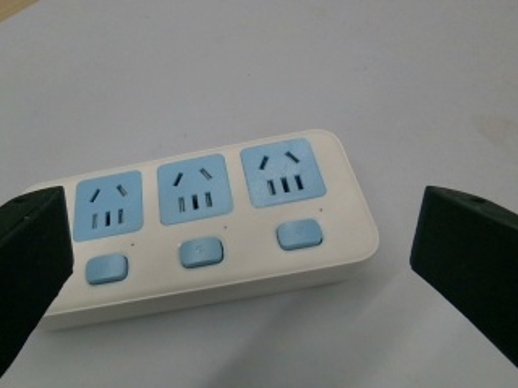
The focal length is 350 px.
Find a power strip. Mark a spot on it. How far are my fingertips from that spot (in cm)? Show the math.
Where the fingertips would meet: pixel (246, 200), depth ≈ 11.2 cm
Power strip: pixel (237, 222), depth ≈ 15.6 cm
Forward = object depth − fingertip depth = 15.6 − 11.2 = 4.4 cm
Right of the fingertips ≈ 0.0 cm
Down from the fingertips ≈ 1.0 cm
Straight-line distance = √(forward² + right² + down²) = √(4.4² + 0.0² + 1.0²) = 4.5 cm
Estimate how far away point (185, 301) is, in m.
0.153
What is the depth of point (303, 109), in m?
0.221
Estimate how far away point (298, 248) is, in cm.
14.7
